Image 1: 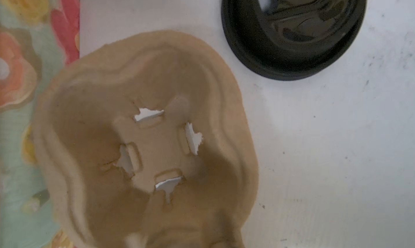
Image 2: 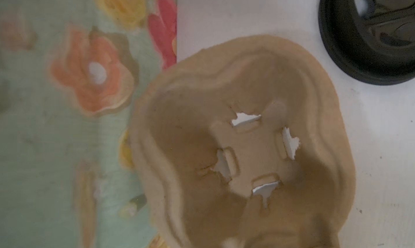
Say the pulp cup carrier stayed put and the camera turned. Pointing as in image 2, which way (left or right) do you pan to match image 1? Right
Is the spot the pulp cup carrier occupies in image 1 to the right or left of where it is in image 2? Left
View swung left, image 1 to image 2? Yes
